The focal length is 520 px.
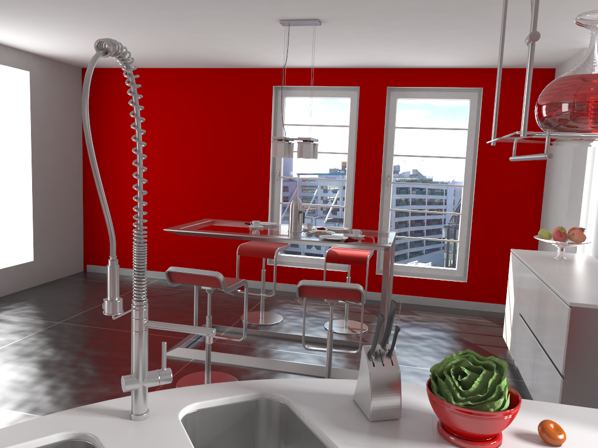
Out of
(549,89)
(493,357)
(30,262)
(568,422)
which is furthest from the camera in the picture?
(30,262)

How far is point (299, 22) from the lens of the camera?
3865 millimetres

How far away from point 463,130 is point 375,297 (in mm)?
2095

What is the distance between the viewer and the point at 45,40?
4966 mm

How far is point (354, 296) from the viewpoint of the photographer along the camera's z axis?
3.07 metres

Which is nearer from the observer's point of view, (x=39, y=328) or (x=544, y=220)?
(x=39, y=328)

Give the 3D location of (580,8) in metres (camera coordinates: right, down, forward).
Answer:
(1.81, -1.38, 3.32)

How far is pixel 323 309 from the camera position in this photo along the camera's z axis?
549 centimetres

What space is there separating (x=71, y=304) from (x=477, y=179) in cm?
446

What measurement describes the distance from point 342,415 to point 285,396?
0.19m

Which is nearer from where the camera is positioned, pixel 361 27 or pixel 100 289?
pixel 361 27

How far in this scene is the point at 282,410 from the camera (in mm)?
1500

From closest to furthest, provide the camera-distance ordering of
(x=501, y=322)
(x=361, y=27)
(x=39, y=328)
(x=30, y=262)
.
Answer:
(x=361, y=27)
(x=39, y=328)
(x=501, y=322)
(x=30, y=262)

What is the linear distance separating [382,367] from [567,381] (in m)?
1.88

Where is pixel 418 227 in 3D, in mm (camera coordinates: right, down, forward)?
(1358, 37, 5888)

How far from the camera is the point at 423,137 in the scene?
577 centimetres

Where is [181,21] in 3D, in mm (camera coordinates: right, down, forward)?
(-915, -1586, 4046)

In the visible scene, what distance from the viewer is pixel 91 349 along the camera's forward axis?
411 cm

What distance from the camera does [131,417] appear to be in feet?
4.35

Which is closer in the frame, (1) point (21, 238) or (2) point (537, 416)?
(2) point (537, 416)

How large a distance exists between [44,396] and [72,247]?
3579 millimetres

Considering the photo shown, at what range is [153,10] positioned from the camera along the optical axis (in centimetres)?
378

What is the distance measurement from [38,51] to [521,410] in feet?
19.0
